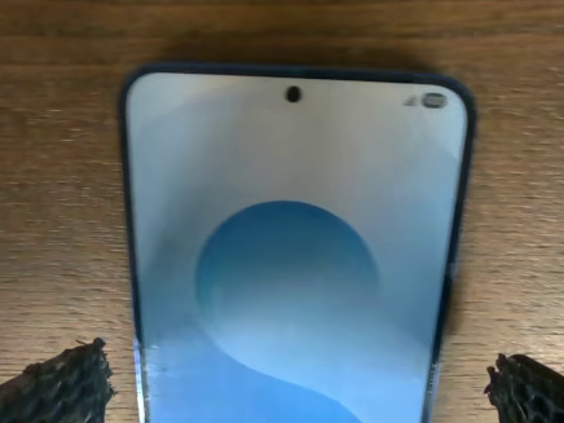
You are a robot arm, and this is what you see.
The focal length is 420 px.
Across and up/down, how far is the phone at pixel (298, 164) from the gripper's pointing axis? 0.1 cm left, 4.3 cm up.
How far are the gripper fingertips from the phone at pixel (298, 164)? About 4.7 cm.
